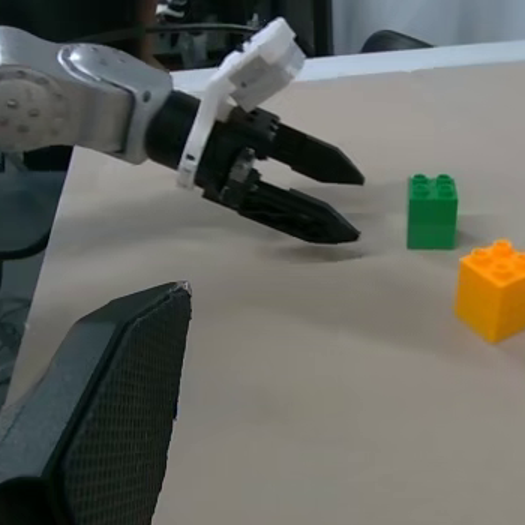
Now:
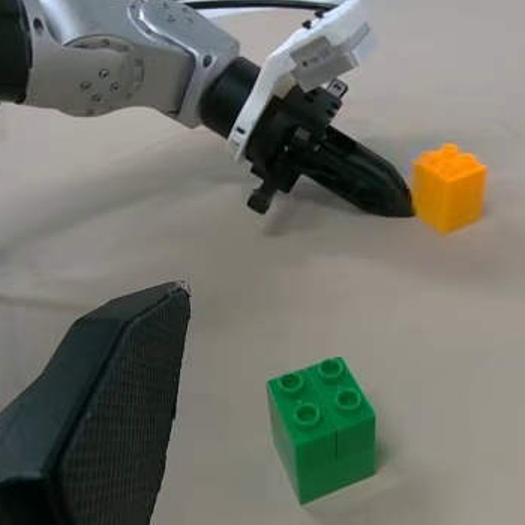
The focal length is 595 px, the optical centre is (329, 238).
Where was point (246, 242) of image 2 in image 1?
[310, 321]
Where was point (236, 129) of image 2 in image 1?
moved
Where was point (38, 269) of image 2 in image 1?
hidden
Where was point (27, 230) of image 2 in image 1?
[94, 284]
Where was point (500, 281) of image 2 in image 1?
out of view
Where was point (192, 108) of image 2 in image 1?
moved
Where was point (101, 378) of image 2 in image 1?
on the gripper
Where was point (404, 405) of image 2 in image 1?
out of view
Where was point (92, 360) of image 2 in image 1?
on the gripper
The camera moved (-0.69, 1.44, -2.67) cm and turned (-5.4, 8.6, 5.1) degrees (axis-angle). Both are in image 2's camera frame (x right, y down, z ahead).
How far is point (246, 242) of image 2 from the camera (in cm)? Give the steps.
In image 1: (310, 321)
Lens distortion: small
Without the rotation = (310, 321) rotated by (5.4, -8.6, -5.1) degrees = (225, 271)
Parallax in y = 271 − 242 = 29 px
Pixels from centre = 271 − 238 = 33 px
Depth = (focal length × move down − pixels from centre × move ahead) / parallax = (595 × 1.44 − 33 × (-2.67)) / 29 = (856.8 − (-88.11)) / 29 = 944.91 / 29 = 32.6 cm
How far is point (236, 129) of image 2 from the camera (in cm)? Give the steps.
In image 1: it moved, so can't triangulate
Depth by eye ≈ 32.4 cm
